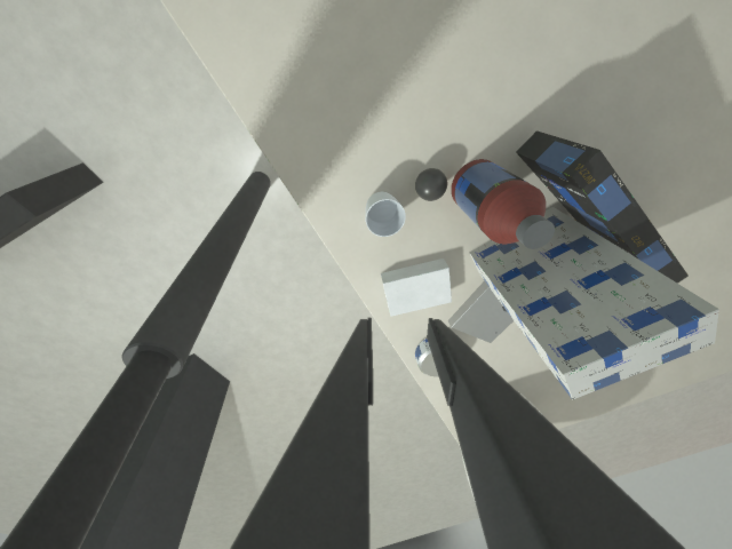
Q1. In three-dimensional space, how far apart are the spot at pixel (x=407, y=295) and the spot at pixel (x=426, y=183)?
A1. 0.174 m.

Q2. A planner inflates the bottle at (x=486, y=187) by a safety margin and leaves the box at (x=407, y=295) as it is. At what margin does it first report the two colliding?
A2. 0.081 m.

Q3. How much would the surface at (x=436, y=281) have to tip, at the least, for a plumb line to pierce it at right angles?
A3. 0 deg.

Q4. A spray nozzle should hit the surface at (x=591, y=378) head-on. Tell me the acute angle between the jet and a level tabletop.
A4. 90 deg.

